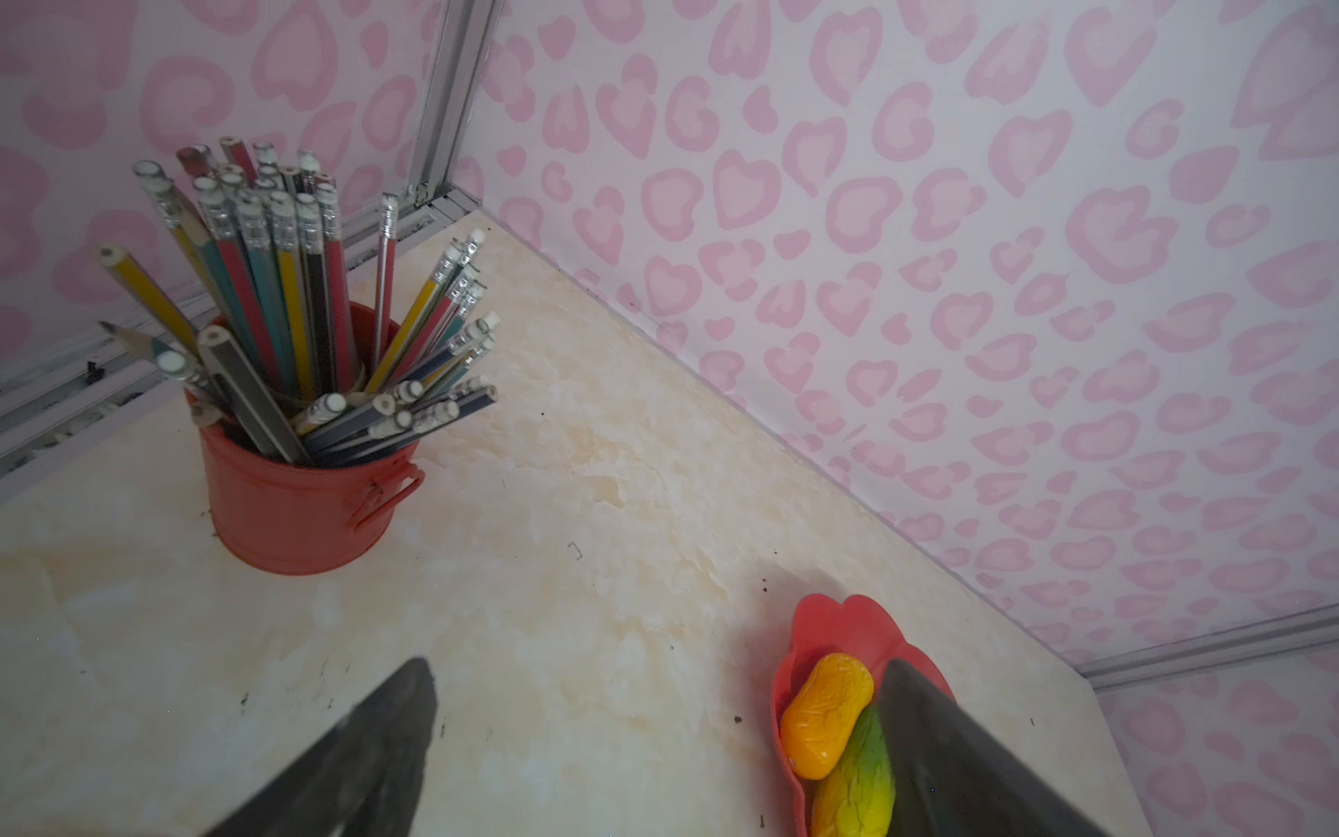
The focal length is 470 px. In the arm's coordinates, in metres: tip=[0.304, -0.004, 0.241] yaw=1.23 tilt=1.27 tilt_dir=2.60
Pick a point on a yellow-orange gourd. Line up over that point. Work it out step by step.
Yellow-orange gourd: pixel (820, 716)
Spot straight below the gripper: (397, 808)
Offset right in the image ≈ 0.277 m
Offset up in the image ≈ 0.060 m
Image right, in the arm's axes = (cos(yaw), sin(yaw)) = (cos(1.23), sin(1.23)) = (0.334, 0.942)
Image up, in the arm's axes = (-sin(yaw), cos(yaw)) = (-0.942, 0.334)
Move = offset right × image right + offset up × image up = 0.277 × (0.334, 0.942) + 0.060 × (-0.942, 0.334) = (0.036, 0.281) m
Target = tip + move = (0.304, -0.004) + (0.036, 0.281) = (0.340, 0.277) m
Length of the move = √(0.036² + 0.281²) = 0.283 m
Already lined up (within 0.02 m)? 0.283 ≥ 0.02, so no
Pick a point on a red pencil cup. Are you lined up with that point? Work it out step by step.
Red pencil cup: pixel (300, 521)
Spot straight below the gripper: (397, 808)
Offset right in the image ≈ -0.088 m
Offset up in the image ≈ 0.091 m
Image right, in the arm's axes = (cos(yaw), sin(yaw)) = (cos(1.23), sin(1.23)) = (0.334, 0.942)
Image up, in the arm's axes = (-sin(yaw), cos(yaw)) = (-0.942, 0.334)
Move = offset right × image right + offset up × image up = -0.088 × (0.334, 0.942) + 0.091 × (-0.942, 0.334) = (-0.115, -0.053) m
Target = tip + move = (0.304, -0.004) + (-0.115, -0.053) = (0.189, -0.057) m
Length of the move = √((-0.115)² + (-0.053)²) = 0.127 m
Lined up (within 0.02 m)? 0.127 ≥ 0.02, so no
